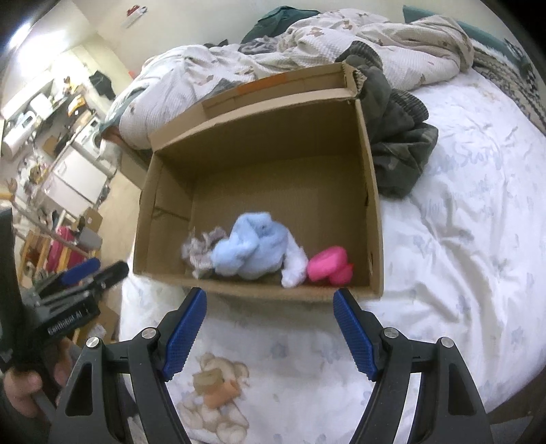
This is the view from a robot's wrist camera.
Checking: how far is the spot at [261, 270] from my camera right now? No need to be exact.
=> 23 centimetres
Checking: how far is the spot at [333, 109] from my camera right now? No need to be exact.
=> 18 centimetres
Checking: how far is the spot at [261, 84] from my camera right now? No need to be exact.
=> 31 centimetres
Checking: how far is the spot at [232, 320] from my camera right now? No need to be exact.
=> 25 centimetres
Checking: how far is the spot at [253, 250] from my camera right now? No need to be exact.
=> 22 centimetres
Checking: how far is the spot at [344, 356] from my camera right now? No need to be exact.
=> 19 centimetres
